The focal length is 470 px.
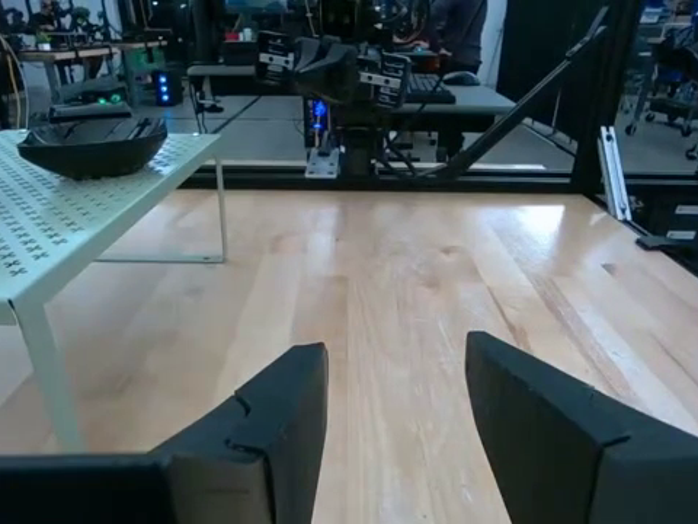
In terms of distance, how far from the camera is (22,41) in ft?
11.83

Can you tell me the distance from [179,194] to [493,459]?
0.69 meters

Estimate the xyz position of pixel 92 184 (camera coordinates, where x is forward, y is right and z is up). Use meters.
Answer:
(0.309, -0.169, 0.051)

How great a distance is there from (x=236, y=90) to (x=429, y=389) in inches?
38.76

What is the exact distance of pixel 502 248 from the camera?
55.6 cm

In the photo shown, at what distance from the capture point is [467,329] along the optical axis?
0.40 metres

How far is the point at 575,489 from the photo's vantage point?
0.205ft

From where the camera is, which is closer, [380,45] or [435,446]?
[435,446]

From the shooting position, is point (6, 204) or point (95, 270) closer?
point (6, 204)

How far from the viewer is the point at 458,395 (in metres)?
0.33

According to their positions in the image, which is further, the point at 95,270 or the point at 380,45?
the point at 380,45

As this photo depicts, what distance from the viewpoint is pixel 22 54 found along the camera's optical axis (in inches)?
137.35

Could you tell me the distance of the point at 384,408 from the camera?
1.039ft

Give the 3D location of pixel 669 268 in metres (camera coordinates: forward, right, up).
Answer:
(0.514, 0.353, -0.007)

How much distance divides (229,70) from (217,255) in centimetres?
71.1

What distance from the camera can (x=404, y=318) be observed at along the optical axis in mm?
418

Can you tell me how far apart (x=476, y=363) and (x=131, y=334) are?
35.9 cm

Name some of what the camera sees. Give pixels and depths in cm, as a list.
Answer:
- rounded dish (93,146): 29.5 cm
